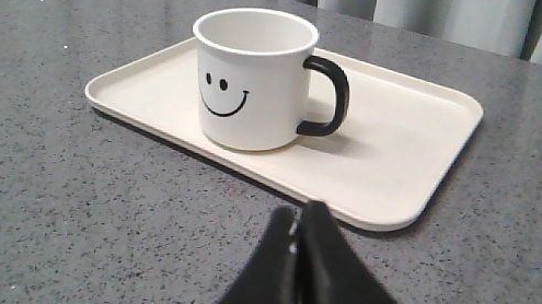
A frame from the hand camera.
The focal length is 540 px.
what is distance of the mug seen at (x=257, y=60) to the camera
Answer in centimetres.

36.7

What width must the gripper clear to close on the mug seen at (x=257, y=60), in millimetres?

107

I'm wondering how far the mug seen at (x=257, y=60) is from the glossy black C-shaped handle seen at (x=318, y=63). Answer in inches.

1.8

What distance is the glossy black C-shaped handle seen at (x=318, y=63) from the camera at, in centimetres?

38.8

